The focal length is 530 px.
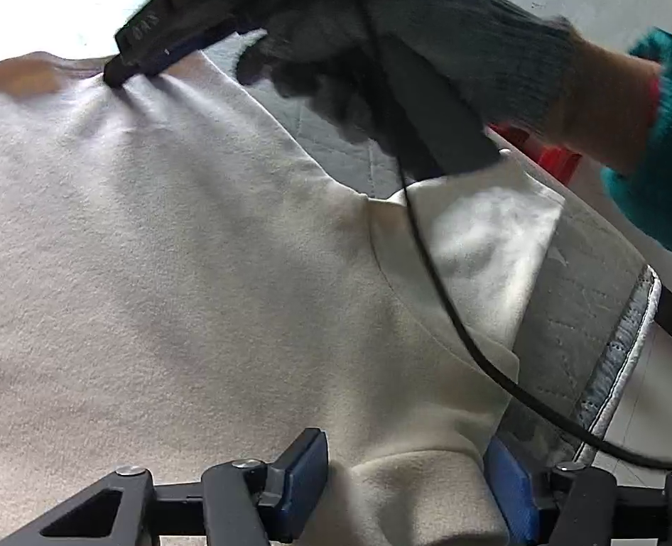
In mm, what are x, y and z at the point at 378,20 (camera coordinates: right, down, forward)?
(14, -99, 188)

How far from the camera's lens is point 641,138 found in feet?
0.622

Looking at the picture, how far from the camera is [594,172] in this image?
190.9cm

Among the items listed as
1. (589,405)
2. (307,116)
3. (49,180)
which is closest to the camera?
(49,180)

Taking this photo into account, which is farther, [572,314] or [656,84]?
[572,314]

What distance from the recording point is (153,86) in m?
0.306

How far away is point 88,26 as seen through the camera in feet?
1.185

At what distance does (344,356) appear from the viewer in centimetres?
20.0

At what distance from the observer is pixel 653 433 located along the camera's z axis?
1.396m

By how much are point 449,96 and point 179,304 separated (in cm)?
13.3

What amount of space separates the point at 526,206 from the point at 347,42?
23.6 cm

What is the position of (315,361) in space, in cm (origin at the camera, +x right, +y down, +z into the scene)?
(-0.8, 3.3, 19.4)

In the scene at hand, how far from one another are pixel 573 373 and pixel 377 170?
0.584ft

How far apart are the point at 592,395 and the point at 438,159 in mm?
149

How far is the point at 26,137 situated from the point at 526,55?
23.4 centimetres

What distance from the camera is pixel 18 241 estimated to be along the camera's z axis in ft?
0.590

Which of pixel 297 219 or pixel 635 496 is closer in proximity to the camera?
pixel 635 496

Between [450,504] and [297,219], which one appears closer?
[450,504]

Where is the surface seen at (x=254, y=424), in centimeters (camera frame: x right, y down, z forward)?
(-2.7, 4.8, 16.3)

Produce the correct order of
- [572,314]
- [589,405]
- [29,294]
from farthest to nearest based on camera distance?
[572,314]
[589,405]
[29,294]

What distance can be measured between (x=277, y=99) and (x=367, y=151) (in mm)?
78

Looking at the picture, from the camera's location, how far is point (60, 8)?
375 millimetres

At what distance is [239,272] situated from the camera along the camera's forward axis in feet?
0.707
